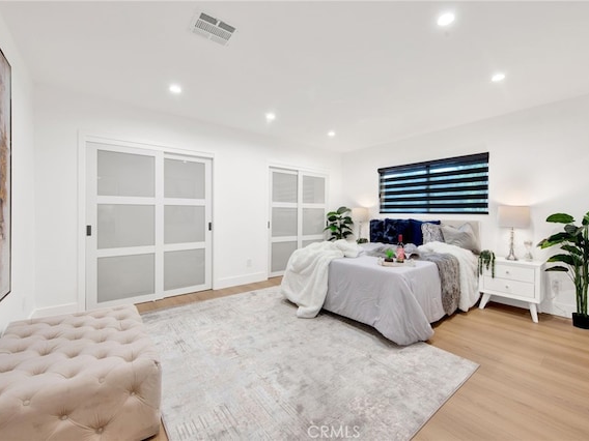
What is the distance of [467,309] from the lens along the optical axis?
3135mm

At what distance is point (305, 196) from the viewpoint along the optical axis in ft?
17.7

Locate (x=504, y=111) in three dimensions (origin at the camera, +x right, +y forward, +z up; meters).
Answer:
(2.74, 3.37, 1.42)

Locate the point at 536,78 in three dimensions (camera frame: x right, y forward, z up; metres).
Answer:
(2.40, 2.55, 1.41)

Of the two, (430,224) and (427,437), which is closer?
(427,437)

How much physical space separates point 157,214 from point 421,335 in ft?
11.5

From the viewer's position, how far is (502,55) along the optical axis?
86.9 inches

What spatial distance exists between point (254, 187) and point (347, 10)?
10.2 feet

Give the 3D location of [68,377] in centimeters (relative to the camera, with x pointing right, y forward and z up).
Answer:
(-107, 132, -75)

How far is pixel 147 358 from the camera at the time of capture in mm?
1467

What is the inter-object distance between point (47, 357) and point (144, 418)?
605 millimetres

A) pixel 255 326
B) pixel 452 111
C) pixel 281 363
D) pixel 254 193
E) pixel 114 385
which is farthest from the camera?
pixel 254 193

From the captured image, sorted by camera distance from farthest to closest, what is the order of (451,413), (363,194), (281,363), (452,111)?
(363,194) > (452,111) > (281,363) > (451,413)

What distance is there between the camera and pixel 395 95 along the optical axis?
3.04m

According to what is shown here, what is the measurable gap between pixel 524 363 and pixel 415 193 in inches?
118

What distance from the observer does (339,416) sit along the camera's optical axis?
1.58 meters

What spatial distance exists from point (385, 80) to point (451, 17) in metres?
0.91

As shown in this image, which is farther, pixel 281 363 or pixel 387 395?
pixel 281 363

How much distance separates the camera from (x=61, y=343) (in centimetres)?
162

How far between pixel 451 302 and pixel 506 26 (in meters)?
2.64

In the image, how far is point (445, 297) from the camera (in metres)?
2.95

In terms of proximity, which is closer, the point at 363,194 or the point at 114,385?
the point at 114,385

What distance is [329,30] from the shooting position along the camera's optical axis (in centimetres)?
199
